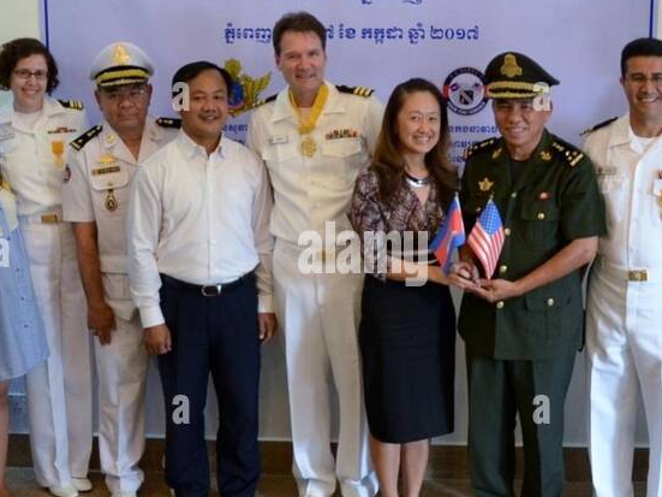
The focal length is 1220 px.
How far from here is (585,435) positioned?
5015 millimetres

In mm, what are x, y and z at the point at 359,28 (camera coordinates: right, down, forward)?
(115, -860, 4830)

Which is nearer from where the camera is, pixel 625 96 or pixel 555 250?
pixel 555 250

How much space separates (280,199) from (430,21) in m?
0.99

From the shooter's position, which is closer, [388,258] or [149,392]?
[388,258]

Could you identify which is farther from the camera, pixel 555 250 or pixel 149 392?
pixel 149 392

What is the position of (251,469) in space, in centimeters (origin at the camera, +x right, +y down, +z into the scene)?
(-30, 83, 455)

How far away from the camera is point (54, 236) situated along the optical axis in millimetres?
4631

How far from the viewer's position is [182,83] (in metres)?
4.45

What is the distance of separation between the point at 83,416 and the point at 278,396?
813 mm

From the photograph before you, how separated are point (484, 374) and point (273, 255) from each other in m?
0.91

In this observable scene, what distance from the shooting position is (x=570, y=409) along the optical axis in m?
5.00

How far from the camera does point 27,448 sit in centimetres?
525

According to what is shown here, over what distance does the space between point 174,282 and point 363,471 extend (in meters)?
0.99

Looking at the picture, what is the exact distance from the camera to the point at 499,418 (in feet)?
13.8

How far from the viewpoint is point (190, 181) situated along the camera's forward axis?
14.1ft

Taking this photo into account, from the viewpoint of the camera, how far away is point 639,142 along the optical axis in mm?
4009

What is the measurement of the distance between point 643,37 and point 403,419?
169 centimetres

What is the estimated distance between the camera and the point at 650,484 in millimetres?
4147

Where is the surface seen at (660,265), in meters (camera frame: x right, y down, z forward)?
(1.08, 0.06, 3.97)

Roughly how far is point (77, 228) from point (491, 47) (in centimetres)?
174
